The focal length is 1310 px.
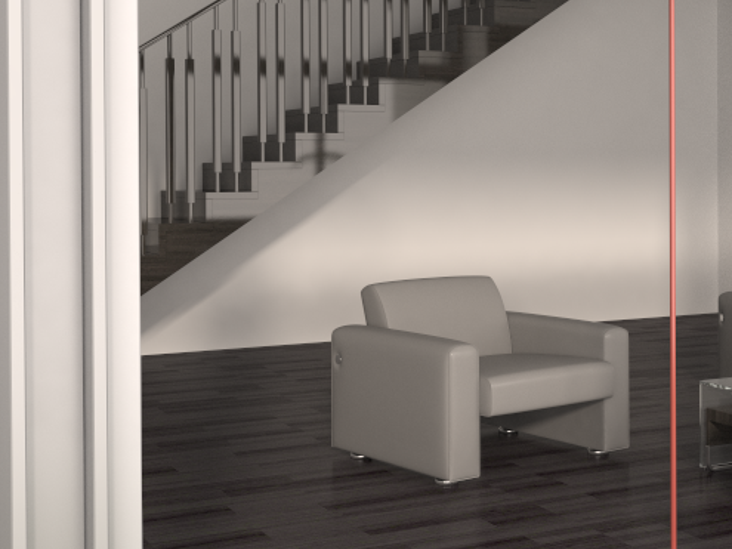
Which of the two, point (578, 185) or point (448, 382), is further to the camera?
point (578, 185)

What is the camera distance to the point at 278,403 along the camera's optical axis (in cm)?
684

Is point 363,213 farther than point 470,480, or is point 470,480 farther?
point 363,213

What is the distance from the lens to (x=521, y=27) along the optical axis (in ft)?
28.0

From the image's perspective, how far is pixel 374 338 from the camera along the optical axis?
5.27 meters

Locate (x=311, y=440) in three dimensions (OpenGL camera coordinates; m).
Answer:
(-0.23, -0.72, -5.90)

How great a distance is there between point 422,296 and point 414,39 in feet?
12.2

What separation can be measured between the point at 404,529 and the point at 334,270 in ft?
16.0

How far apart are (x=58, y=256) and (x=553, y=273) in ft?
27.4

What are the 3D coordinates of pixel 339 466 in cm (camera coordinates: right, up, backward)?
(-10, -77, -536)

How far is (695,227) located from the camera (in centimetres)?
1042

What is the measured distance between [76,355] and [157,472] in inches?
145

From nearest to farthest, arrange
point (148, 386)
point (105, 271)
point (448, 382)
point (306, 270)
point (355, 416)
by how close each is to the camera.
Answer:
point (105, 271), point (448, 382), point (355, 416), point (148, 386), point (306, 270)

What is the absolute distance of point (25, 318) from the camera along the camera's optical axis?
5.70ft

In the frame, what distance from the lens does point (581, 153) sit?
9.94 metres

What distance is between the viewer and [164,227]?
7.68 m

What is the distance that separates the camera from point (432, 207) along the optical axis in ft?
31.0

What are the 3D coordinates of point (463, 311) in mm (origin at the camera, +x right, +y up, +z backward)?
(422, -159, -5673)

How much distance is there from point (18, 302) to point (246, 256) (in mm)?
7260

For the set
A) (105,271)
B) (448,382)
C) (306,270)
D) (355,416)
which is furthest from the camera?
(306,270)

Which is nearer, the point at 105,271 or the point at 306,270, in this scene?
the point at 105,271

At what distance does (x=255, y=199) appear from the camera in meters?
7.89

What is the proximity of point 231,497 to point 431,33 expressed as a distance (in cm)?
456
